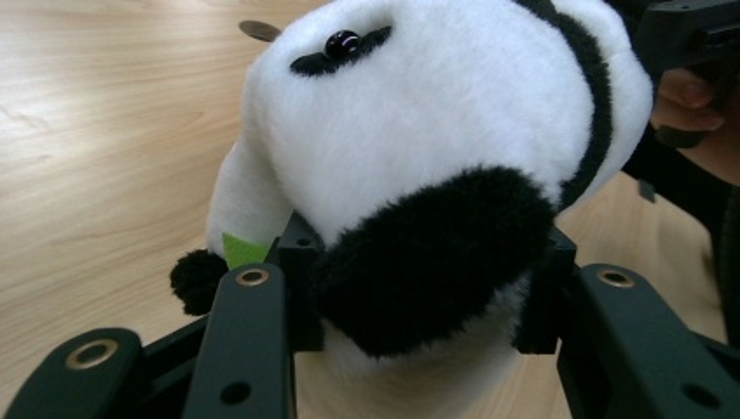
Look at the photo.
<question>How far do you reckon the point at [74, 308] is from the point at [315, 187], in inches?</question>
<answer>5.7 inches.</answer>
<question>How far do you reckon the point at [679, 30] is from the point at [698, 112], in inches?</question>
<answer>4.8 inches.</answer>
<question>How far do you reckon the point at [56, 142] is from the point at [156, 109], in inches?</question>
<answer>2.6 inches.</answer>
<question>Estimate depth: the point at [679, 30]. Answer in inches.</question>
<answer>5.4 inches.</answer>
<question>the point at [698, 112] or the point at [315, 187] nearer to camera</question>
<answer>The point at [315, 187].</answer>
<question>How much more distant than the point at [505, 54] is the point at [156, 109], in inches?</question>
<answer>7.4 inches.</answer>
